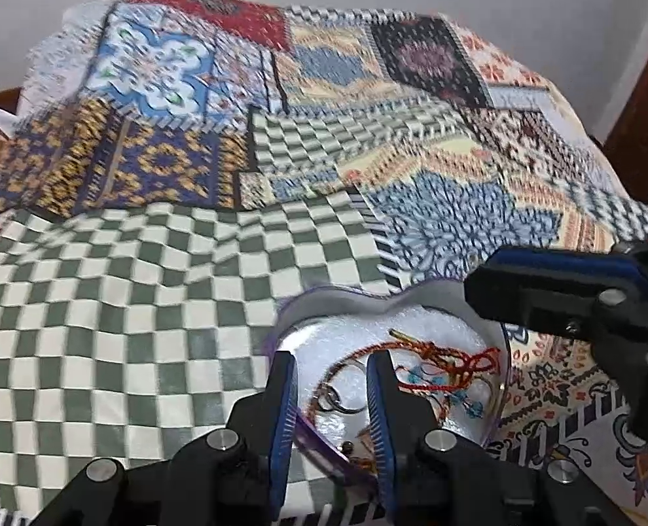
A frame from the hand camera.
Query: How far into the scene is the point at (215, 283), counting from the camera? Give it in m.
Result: 0.197 m.
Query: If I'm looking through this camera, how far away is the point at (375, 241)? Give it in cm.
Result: 21.9 cm.
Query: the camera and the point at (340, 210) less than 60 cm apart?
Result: Yes.
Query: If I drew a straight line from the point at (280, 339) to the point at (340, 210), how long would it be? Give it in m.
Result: 0.112 m.
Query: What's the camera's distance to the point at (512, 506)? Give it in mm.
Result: 63 mm.
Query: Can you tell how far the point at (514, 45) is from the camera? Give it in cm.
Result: 134.7 cm.
